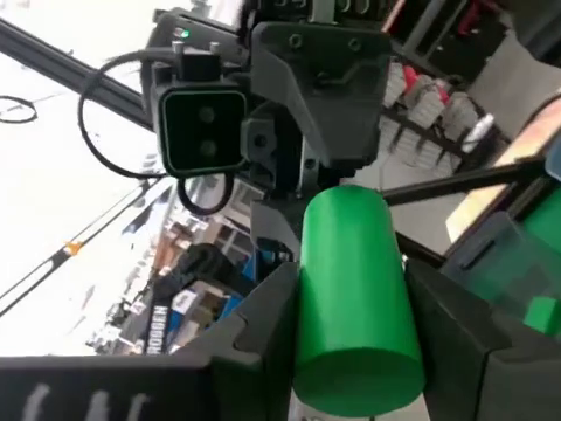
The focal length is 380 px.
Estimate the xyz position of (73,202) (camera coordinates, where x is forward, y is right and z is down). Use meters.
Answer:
(3.269, -1.726, -0.063)

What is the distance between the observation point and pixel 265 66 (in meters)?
0.156

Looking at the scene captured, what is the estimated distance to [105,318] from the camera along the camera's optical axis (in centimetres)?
345.2

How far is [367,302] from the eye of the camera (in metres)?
0.080

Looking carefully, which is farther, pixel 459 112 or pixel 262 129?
pixel 459 112

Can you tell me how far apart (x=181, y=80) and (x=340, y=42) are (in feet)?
0.296

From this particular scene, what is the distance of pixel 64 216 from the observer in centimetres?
323.0

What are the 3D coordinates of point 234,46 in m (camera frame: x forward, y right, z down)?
(0.250, -0.030, -0.107)

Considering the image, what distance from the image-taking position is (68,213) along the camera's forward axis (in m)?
3.256

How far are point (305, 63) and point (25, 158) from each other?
3.287 metres

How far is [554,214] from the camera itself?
0.439 meters

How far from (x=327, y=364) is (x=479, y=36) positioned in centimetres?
357.6

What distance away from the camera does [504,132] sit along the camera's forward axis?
2321 millimetres

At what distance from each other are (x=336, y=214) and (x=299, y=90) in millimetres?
60

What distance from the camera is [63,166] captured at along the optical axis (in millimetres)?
3134

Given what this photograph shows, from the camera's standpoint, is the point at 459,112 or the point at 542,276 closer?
the point at 542,276

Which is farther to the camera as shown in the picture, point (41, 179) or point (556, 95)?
point (41, 179)

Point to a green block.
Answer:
(541, 315)
